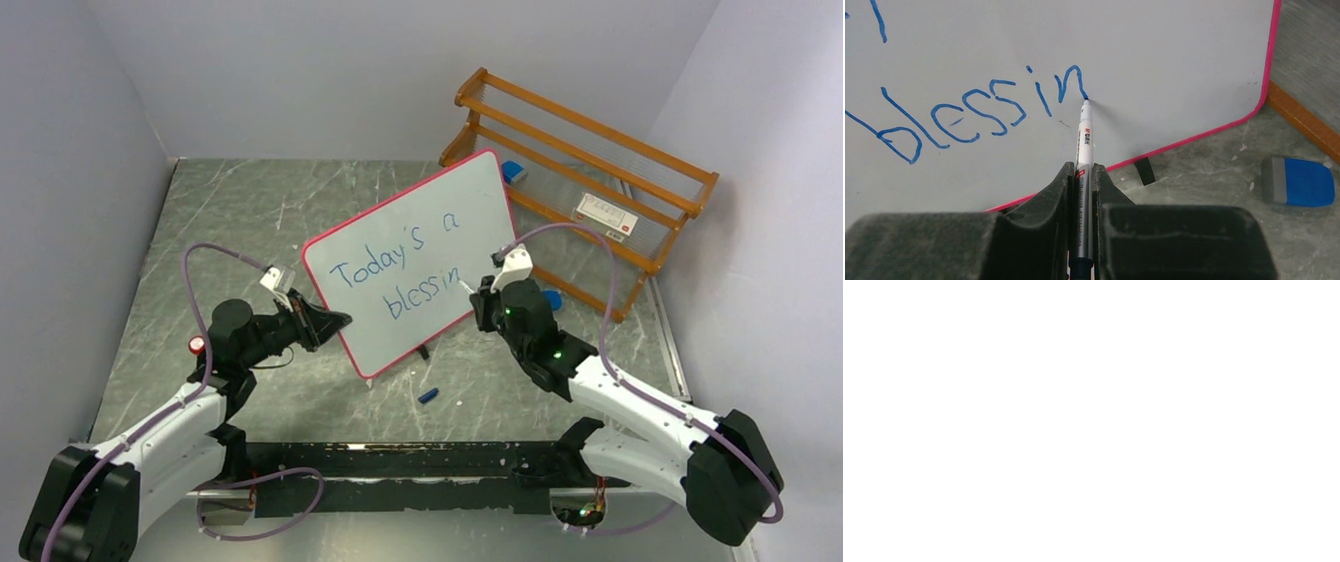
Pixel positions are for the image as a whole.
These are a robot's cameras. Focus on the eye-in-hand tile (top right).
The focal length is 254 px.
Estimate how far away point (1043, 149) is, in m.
0.205
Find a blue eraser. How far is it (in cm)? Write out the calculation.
Location: (1299, 181)
Opposite edges: (1295, 206), (1300, 158)
Span in the image = √((1300 - 1295)² + (206 - 158)²) = 48 px
True span ≈ 4.4 cm
Distance from the camera = focal length × true span / span in the image = 254 × 4.4 / 48 = 23.3 cm
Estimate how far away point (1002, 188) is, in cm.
22.5
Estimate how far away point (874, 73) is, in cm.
15.8
